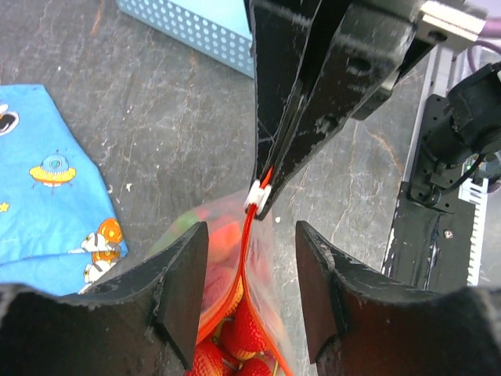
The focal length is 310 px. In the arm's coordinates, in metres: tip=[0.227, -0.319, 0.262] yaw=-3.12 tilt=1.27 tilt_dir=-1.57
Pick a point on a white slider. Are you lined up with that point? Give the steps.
White slider: pixel (256, 197)
Where the gripper would land if lowered vertically: (240, 279)
Error right in the picture ≈ 0.003 m
Error up in the picture ≈ 0.018 m
Picture right, in the arm's axes = (cos(yaw), sin(yaw)) = (cos(-3.12), sin(-3.12)) = (-1.000, -0.022)
Picture up, in the arm's axes = (-sin(yaw), cos(yaw)) = (0.022, -1.000)
Move = error right · picture right + error up · picture up = 0.003 · (-1.000, -0.022) + 0.018 · (0.022, -1.000) = (-0.003, -0.018) m
Target = tip + move = (0.227, -0.319) + (-0.003, -0.018) = (0.224, -0.337) m
Length of the move = √((-0.003)² + (-0.018)²) = 0.018 m
Lined up (within 0.02 m)? 0.018 < 0.02, so yes
